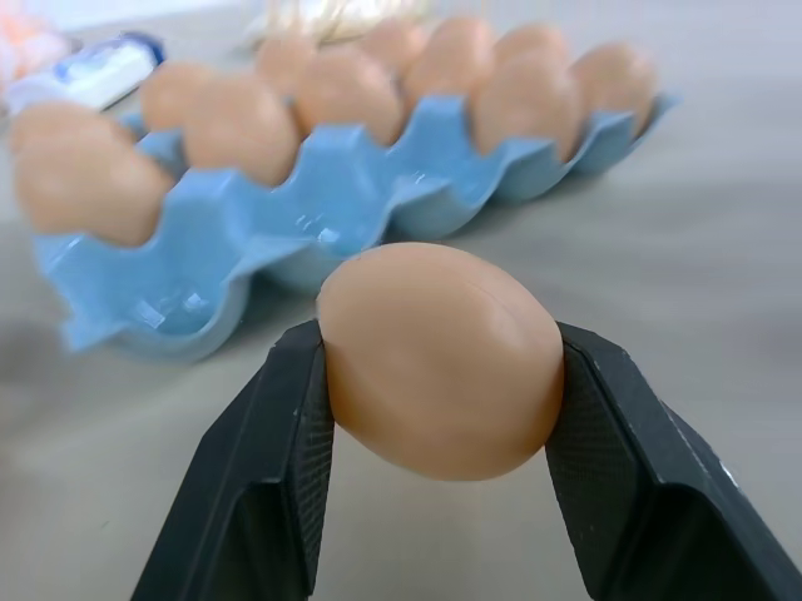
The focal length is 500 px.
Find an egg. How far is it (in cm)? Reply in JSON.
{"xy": [439, 358], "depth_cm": 7.8}
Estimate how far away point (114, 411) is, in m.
0.137
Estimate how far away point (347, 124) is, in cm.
18.8
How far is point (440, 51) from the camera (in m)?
0.229
